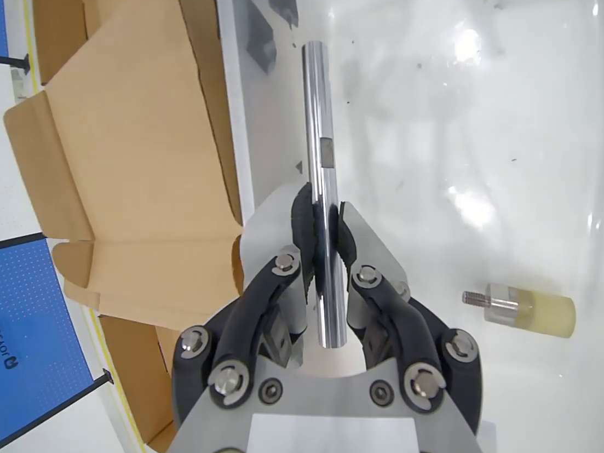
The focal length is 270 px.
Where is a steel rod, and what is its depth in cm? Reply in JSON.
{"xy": [319, 105], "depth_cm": 13.0}
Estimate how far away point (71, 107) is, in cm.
28.1
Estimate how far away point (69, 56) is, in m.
0.325
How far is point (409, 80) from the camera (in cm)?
17.9
